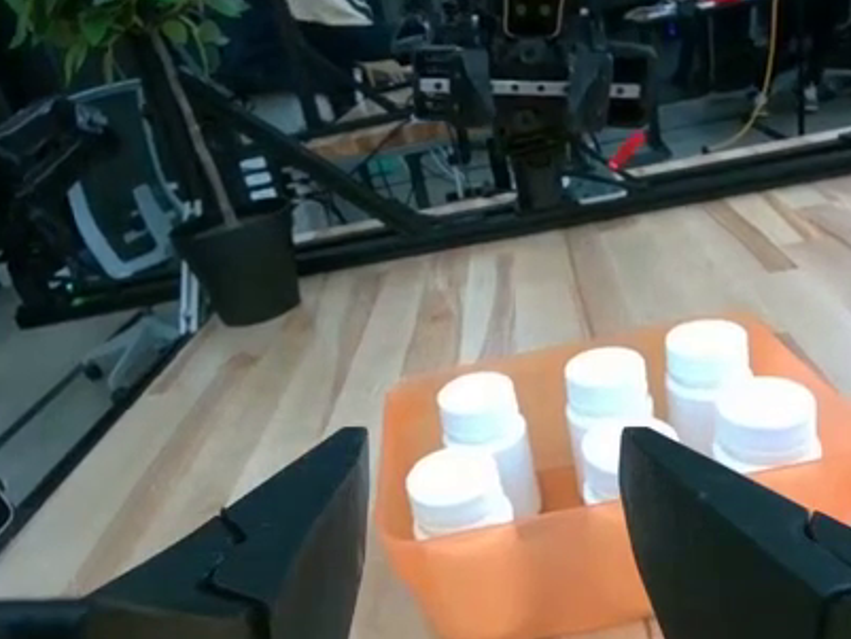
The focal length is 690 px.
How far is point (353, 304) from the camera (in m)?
0.662
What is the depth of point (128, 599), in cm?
5.6
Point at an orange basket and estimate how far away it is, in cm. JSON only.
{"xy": [520, 582], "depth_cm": 25.4}
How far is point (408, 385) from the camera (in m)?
0.349
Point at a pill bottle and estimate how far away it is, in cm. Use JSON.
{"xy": [767, 438], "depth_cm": 25.4}
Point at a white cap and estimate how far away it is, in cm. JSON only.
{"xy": [705, 342], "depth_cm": 27.9}
